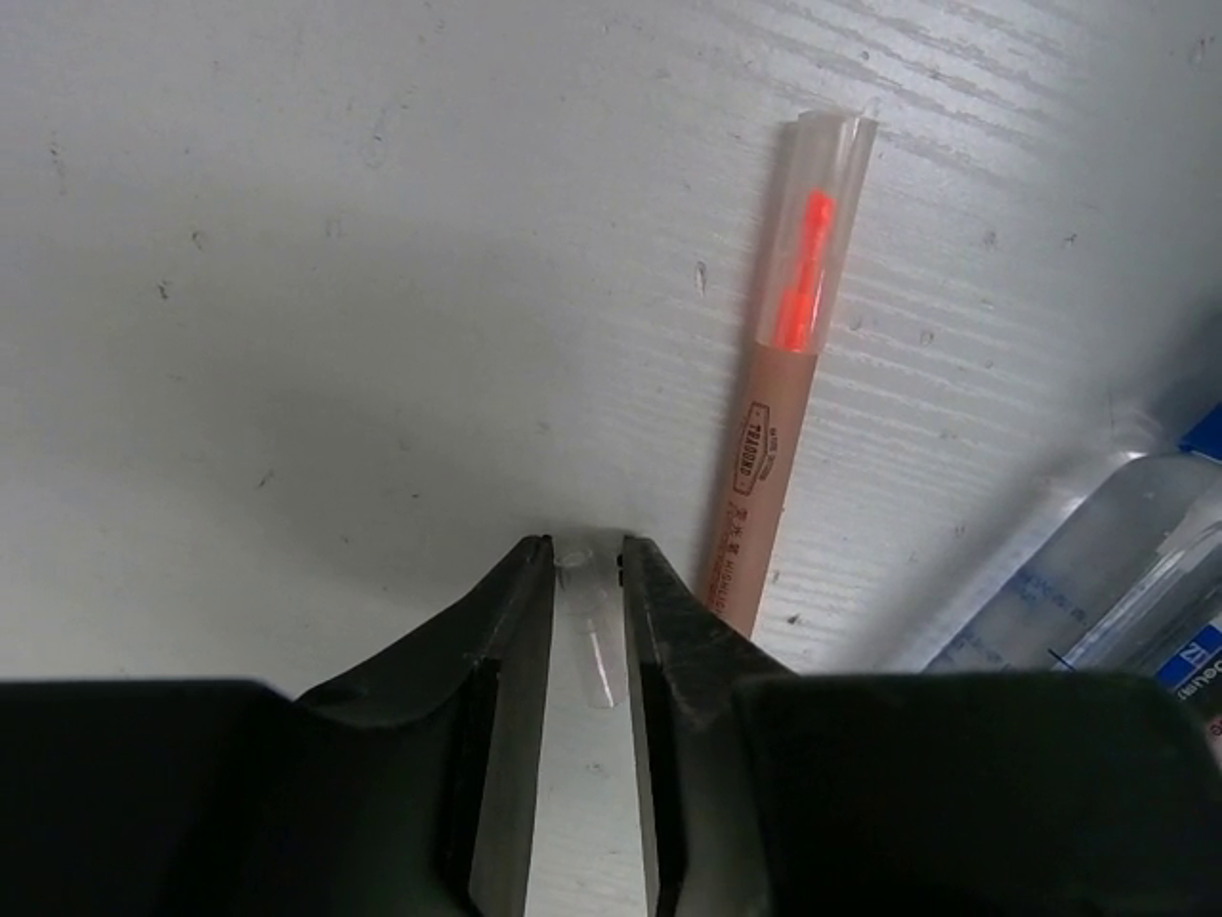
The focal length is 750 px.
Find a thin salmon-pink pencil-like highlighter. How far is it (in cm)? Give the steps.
Location: (833, 142)
Edge pixels: (750, 363), (811, 377)
Apparent span = √((811 - 750)² + (377 - 363)²) = 63 px
Actual span ≈ 1.1 cm
Depth = focal length · actual span / apparent span = 750 · 1.1 / 63 = 13.1 cm
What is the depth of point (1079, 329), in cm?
13.5
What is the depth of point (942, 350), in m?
0.136
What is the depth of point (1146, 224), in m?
0.129
